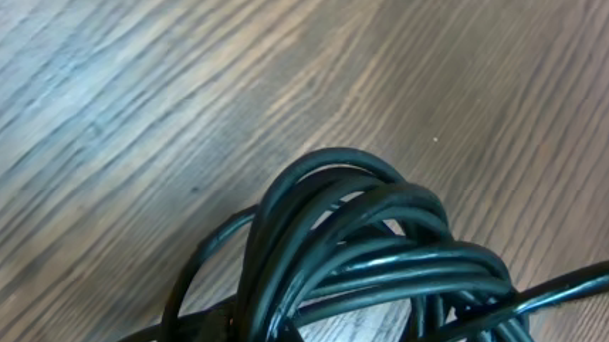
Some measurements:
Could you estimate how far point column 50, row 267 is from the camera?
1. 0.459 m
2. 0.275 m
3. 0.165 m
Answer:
3
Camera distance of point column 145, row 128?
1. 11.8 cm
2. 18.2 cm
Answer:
2
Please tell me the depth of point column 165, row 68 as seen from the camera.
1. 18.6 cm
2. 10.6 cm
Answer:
1
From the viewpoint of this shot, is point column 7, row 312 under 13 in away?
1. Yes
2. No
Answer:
1
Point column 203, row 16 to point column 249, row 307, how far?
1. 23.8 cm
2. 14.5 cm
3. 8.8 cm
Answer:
2
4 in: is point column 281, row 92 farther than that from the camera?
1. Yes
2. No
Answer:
1
